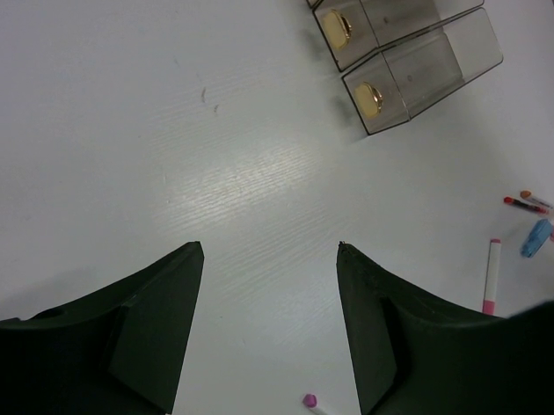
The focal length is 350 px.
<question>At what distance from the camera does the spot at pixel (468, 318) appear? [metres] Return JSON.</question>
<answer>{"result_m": 0.066}</answer>
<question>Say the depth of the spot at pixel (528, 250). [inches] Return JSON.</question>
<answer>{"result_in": 21.2}</answer>
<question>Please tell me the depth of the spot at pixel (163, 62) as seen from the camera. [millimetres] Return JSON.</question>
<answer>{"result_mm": 317}</answer>
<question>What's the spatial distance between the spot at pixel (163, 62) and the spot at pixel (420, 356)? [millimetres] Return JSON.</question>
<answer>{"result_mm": 328}</answer>
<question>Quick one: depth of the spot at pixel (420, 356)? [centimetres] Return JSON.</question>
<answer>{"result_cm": 6.1}</answer>
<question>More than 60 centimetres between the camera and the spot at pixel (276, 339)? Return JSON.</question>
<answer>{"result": false}</answer>
